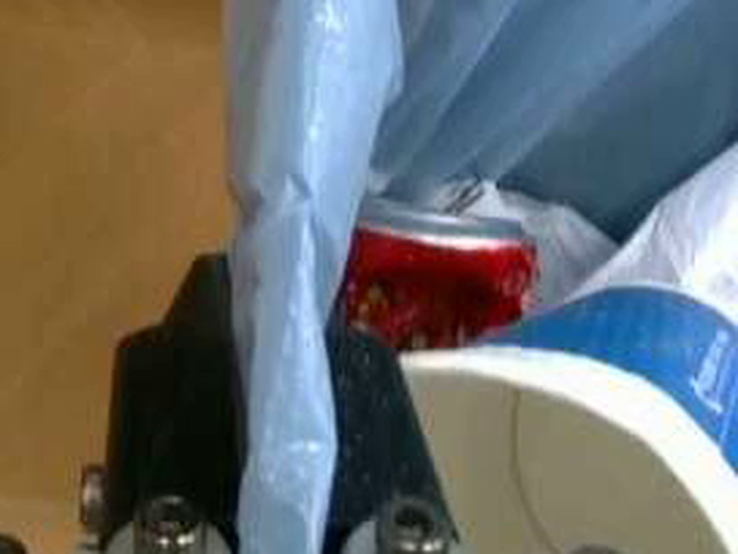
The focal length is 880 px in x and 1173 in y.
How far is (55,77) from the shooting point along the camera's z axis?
0.90 m

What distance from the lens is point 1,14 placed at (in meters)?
0.90

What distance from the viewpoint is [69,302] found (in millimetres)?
831

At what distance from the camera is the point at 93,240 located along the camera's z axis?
85.9 cm

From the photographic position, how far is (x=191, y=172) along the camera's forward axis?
91.8 centimetres

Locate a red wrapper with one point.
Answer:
(432, 272)

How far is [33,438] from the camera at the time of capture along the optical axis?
780 mm

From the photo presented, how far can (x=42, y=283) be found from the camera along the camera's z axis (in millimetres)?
826

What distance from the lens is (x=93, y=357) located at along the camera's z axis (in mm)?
820
